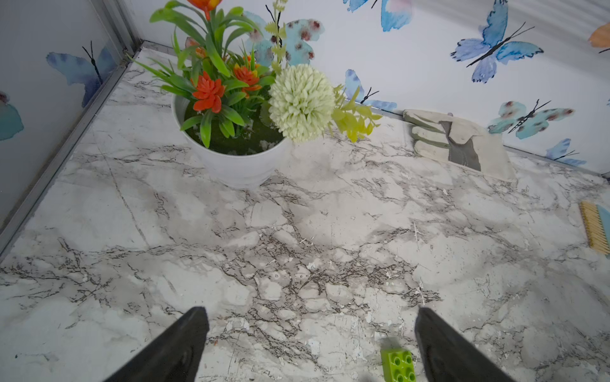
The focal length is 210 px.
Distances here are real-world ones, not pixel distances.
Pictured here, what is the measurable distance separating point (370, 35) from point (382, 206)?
0.28 meters

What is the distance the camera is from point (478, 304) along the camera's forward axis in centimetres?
33.7

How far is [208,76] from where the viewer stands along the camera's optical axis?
0.593 feet

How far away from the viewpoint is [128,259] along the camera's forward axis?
0.26 meters

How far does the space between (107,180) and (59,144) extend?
0.14 meters

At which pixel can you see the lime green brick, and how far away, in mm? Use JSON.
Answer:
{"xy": [398, 365], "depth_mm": 258}

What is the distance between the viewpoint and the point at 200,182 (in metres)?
0.31

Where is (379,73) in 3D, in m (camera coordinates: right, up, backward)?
(0.143, 0.226, -0.423)

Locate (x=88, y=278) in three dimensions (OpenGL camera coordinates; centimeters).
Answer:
(-25.0, -8.8, -24.3)

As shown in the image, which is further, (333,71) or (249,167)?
(333,71)

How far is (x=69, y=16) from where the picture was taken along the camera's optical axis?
314 millimetres

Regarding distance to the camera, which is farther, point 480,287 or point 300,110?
point 480,287

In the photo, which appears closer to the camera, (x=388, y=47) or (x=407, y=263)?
(x=407, y=263)

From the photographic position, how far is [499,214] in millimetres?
419

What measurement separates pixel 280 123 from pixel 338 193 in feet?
0.61

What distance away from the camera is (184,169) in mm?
316

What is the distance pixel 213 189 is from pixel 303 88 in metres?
0.20

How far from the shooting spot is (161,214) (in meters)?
0.28
